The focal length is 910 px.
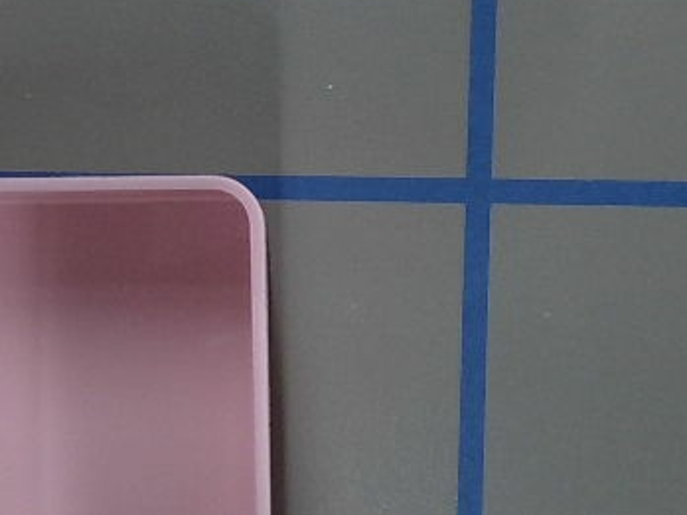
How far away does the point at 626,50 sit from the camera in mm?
365

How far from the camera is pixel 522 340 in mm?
378

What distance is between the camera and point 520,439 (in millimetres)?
382

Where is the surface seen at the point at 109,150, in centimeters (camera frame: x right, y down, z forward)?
(-9.7, -4.4, 37.2)

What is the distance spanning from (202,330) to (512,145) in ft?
0.481

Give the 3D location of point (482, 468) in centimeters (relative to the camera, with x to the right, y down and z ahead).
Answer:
(5.6, 8.5, 38.4)

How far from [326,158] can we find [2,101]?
0.138 m

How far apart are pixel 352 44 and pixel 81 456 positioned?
20.5 centimetres

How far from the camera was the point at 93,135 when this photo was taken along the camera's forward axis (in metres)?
0.371

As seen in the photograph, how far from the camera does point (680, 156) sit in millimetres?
369

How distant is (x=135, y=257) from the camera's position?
374mm

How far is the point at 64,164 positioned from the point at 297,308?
0.114m

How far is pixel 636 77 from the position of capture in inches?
14.42

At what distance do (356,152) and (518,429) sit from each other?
0.130m

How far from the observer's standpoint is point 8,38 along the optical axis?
36.7cm

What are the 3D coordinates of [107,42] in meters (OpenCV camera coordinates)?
(-0.097, -0.089, 0.367)

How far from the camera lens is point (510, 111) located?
0.368 m

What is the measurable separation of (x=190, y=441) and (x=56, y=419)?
0.057 metres
